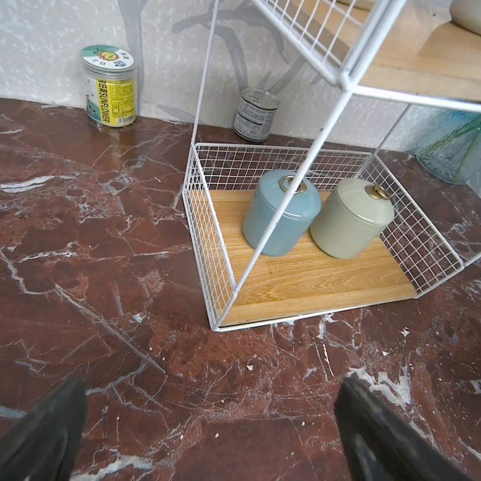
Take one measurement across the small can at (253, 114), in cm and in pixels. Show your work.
True span ≈ 6.6 cm
Opposite edges: (238, 108), (272, 121)
Span in pixels = √((272 - 238)² + (121 - 108)²) = 36 px
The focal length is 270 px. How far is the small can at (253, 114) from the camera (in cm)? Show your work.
Depth = focal length · true span / span in pixels = 270 · 6.6 / 36 = 49.5 cm
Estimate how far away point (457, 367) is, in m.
0.33
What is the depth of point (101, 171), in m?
0.39
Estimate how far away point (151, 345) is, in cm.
26.6
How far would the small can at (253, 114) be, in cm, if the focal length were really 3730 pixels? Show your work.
Depth = focal length · true span / span in pixels = 3730 · 6.6 / 36 = 683.8 cm
